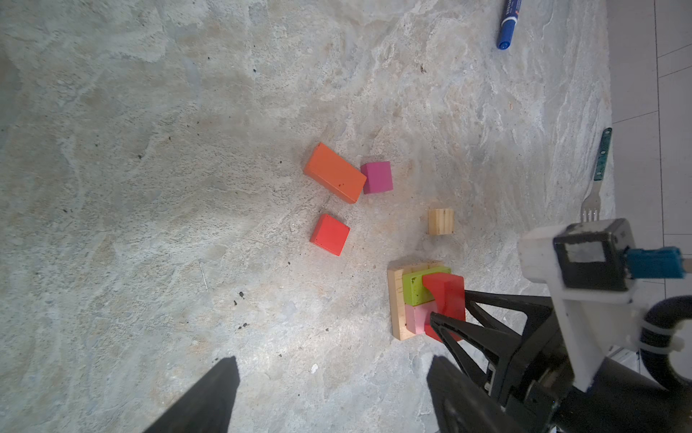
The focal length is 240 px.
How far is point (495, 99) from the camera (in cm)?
35.9
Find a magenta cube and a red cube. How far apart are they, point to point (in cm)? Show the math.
Magenta cube: pixel (377, 177), depth ≈ 26.0 cm
Red cube: pixel (329, 234), depth ≈ 23.8 cm
Offset across the image ≈ 7.7 cm
Depth offset = 26.0 - 23.8 = 2.2 cm
Straight-line distance = √(offset across the image² + depth offset²) = √(7.7² + 2.2²) = 8.0 cm
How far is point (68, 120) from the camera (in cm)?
17.3
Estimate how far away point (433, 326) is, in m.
0.25
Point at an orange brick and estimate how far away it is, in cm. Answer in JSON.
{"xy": [334, 173], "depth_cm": 24.0}
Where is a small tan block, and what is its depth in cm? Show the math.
Location: (440, 221)
Edges: (428, 222), (454, 221)
Apparent size = √((454 - 428)² + (222 - 221)²) = 26 px
Actual size ≈ 3.4 cm
Depth = focal length · actual size / apparent size = 240 · 3.4 / 26 = 31.4 cm
